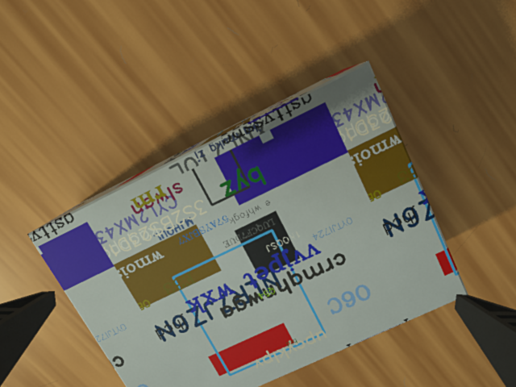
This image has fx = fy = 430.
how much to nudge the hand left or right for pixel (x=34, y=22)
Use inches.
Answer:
Left 3.7 inches
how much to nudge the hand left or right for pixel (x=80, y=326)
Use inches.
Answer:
Left 3.5 inches
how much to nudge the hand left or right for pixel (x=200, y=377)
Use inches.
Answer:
Left 0.9 inches
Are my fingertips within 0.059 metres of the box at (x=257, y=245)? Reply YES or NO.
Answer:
YES
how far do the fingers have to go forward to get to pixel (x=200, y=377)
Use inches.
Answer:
About 1.6 inches
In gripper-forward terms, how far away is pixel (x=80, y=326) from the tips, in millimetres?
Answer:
About 87 millimetres
